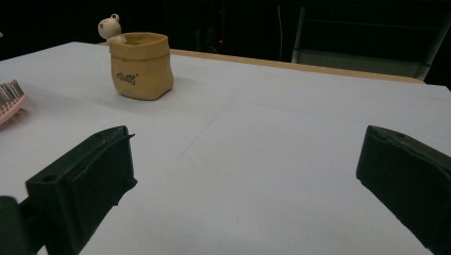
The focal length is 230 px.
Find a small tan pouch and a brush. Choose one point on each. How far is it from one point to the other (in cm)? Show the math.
Small tan pouch: at (142, 72), depth ~ 29.9 cm
Brush: at (13, 97), depth ~ 28.0 cm
Offset in the image plane ~ 15.4 cm
Depth offset = 29.9 - 28.0 = 1.9 cm
Total distance = sqrt(offset in the image plane**2 + depth offset**2) = sqrt(15.4**2 + 1.9**2) = 15.5 cm
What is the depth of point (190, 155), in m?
0.22
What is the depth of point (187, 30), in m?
1.57
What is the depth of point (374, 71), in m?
1.50
